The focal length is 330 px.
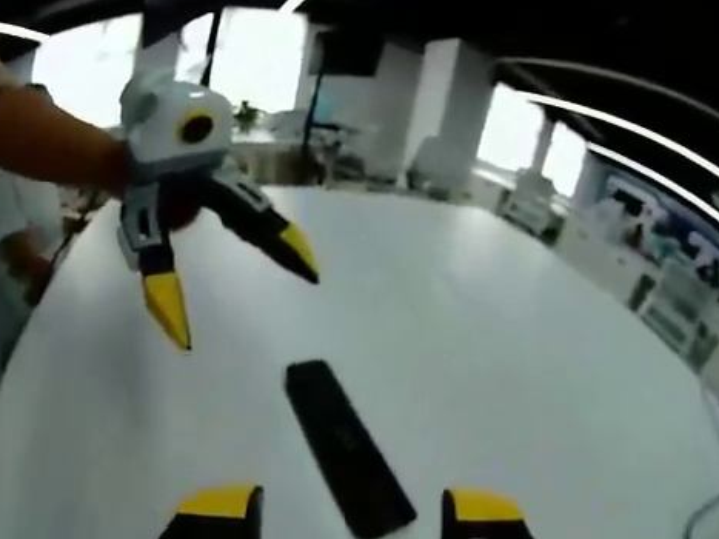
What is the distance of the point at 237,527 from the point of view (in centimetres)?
6.4

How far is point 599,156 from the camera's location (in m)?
4.303

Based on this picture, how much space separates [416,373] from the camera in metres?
0.287

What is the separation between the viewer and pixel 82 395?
174 millimetres

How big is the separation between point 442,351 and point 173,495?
0.278 metres

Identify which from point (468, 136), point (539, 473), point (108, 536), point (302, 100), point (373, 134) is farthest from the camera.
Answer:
point (468, 136)

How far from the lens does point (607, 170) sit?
14.108 feet

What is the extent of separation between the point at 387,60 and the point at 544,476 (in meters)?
4.383

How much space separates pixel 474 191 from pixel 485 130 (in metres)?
1.583

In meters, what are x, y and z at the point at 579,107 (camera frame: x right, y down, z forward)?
(3.218, -2.604, 3.608)

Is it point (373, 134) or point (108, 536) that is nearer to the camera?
point (108, 536)

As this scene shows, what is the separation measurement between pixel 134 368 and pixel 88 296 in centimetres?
15.3

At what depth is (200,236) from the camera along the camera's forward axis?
46.6cm

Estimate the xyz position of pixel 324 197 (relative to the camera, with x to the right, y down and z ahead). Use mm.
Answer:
(-83, -175, 774)

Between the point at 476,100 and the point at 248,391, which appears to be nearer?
the point at 248,391

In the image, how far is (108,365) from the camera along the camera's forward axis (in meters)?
0.209

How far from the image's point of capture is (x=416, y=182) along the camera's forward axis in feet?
8.343

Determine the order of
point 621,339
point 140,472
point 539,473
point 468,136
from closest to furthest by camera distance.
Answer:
point 140,472 < point 539,473 < point 621,339 < point 468,136

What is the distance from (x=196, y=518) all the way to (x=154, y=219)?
0.181 meters

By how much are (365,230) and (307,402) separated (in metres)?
0.431

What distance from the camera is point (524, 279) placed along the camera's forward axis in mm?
591

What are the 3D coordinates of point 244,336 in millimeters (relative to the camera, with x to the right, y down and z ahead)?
(-107, 60, 284)

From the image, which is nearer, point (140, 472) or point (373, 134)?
point (140, 472)
